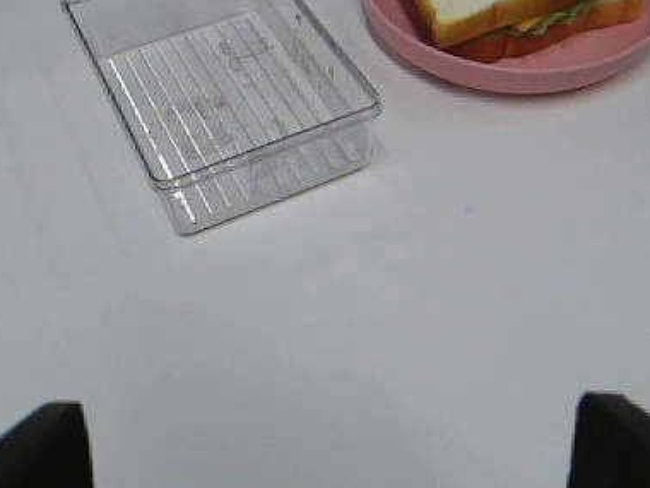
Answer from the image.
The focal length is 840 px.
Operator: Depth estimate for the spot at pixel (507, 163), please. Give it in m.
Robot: Depth: 0.493 m.
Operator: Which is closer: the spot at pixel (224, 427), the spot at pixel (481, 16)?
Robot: The spot at pixel (224, 427) is the nearer one.
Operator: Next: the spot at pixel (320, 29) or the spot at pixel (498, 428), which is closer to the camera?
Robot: The spot at pixel (498, 428) is in front.
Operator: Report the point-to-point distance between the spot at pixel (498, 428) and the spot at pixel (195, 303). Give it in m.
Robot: That's roughly 0.164 m.
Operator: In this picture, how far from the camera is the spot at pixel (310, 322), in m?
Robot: The camera is 0.427 m from the spot at pixel (310, 322).
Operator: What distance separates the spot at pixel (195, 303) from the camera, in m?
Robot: 0.438 m or so.
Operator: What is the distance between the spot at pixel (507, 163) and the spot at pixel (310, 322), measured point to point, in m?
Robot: Best guess: 0.158 m.
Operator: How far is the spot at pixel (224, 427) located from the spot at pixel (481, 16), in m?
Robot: Straight line: 0.290 m.
